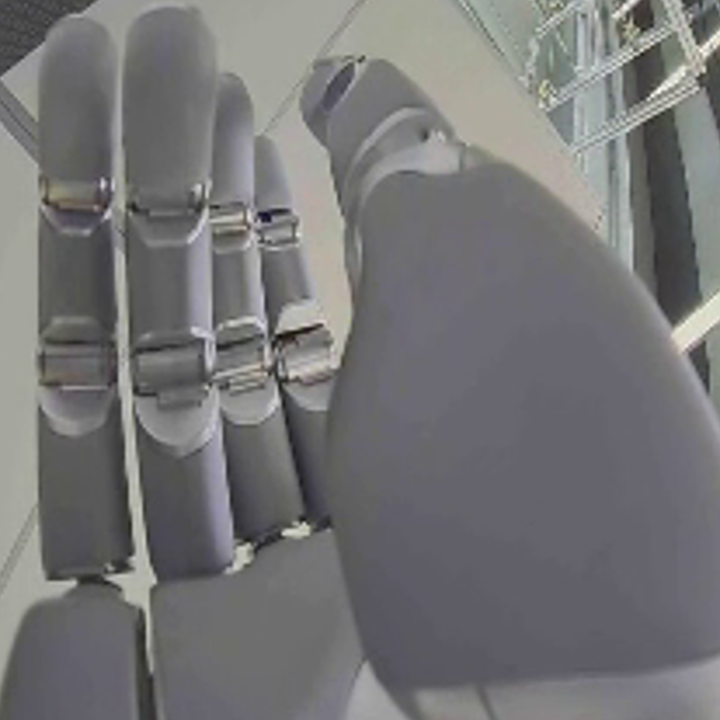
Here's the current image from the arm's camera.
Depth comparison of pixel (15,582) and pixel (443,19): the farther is pixel (443,19).
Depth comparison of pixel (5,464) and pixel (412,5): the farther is pixel (412,5).
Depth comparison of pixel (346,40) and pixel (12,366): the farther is pixel (346,40).
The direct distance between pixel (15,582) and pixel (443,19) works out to 1.80 m.
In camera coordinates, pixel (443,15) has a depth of 1.31 m.
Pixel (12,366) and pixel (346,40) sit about 1.19 m from each other.
